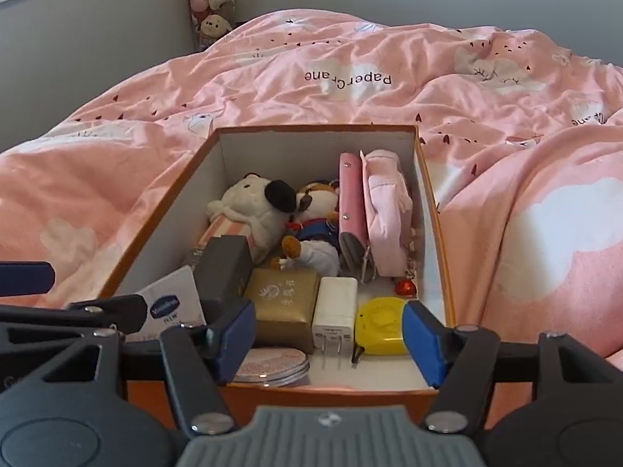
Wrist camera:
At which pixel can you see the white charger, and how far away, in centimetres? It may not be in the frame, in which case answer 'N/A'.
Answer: [335, 315], 30.6 cm
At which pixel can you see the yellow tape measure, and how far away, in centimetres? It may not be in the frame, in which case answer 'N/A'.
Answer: [383, 325], 30.9 cm
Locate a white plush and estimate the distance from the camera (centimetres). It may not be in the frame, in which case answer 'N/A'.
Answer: [252, 201], 37.7 cm
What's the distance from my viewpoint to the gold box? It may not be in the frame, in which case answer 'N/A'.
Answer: Estimated at 30.8 cm.
